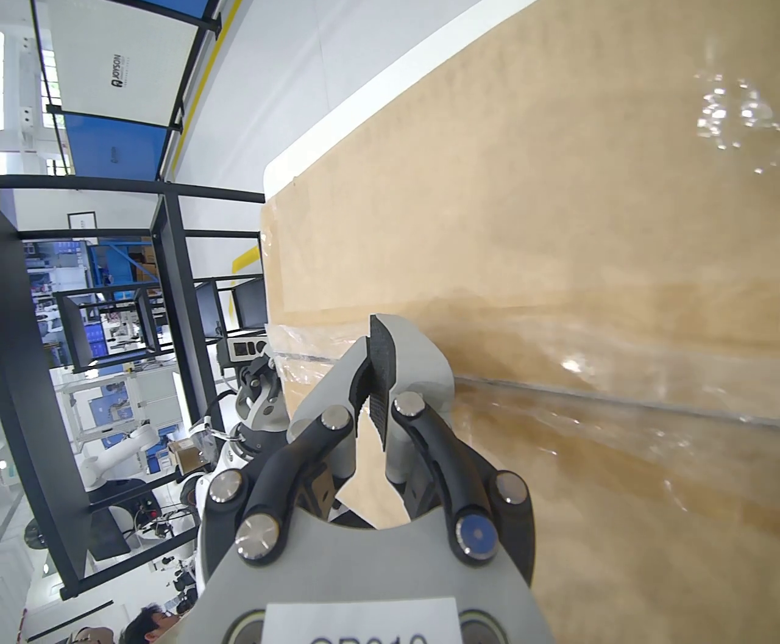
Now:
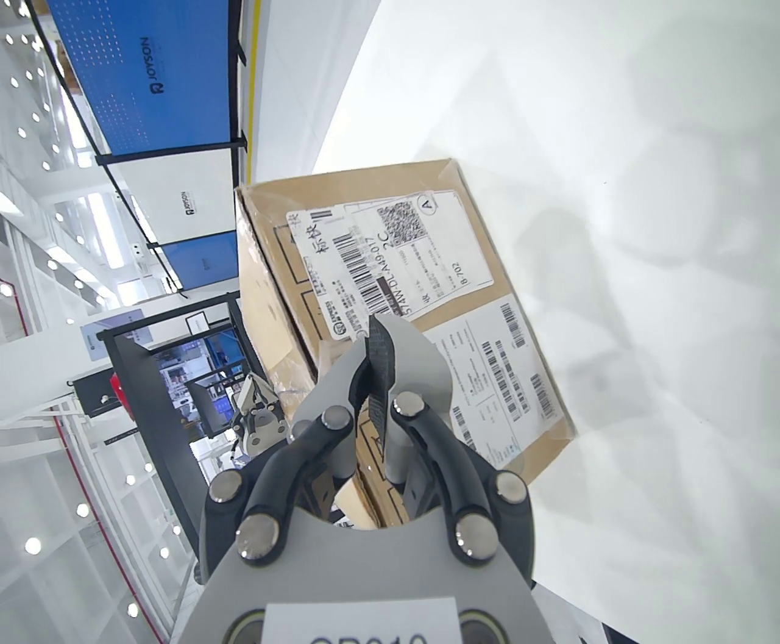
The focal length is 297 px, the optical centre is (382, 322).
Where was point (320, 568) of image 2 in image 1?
on the gripper
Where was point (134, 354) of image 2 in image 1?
[2, 232]
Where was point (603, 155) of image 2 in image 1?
out of view
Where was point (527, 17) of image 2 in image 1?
out of view
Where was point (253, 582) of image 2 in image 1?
on the gripper
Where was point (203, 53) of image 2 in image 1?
out of view
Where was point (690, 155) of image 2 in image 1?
out of view
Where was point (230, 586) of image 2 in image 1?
on the gripper
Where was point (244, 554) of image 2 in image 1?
on the gripper
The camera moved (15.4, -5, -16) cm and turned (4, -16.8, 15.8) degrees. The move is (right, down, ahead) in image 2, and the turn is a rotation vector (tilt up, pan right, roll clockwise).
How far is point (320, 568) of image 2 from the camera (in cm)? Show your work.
Match in image 1: it moves with the camera, so can't triangulate
Estimated depth ≈ 6.2 cm
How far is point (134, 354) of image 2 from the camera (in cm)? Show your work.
Match in image 1: (2, 232)
Lens distortion: too large to triangulate
Estimated depth ≈ 89.6 cm
